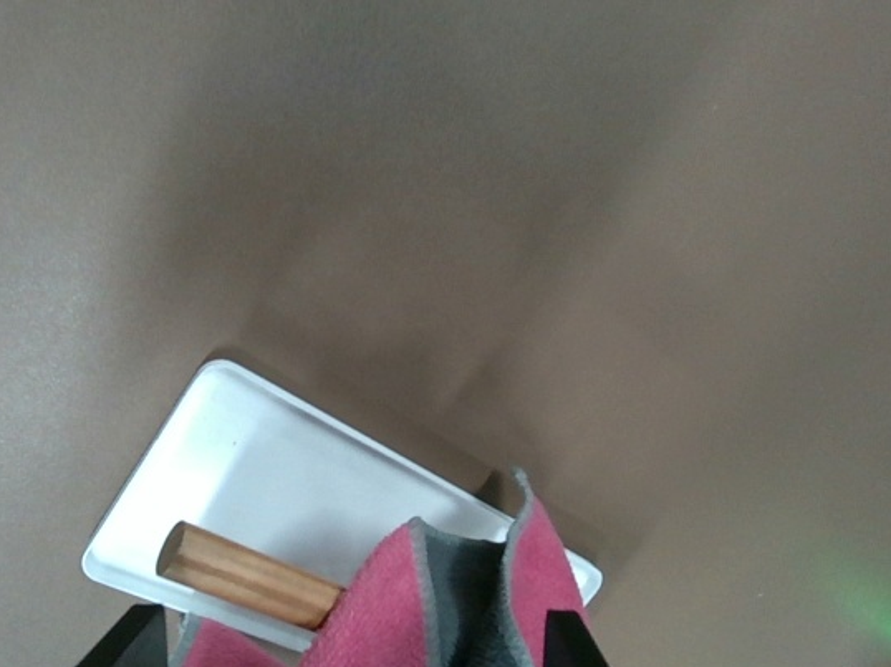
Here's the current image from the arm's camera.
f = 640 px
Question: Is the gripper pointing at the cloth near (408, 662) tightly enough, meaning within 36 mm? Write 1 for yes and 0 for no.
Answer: 1

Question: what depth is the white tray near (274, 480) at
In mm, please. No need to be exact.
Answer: 270

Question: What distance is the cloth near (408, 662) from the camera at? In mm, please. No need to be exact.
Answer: 169

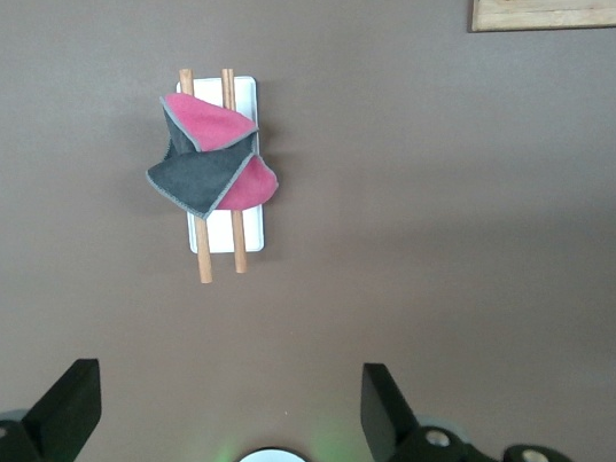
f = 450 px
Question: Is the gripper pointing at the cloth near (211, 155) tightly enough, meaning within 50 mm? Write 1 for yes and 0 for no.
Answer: 0

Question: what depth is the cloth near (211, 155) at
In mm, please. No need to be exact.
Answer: 479

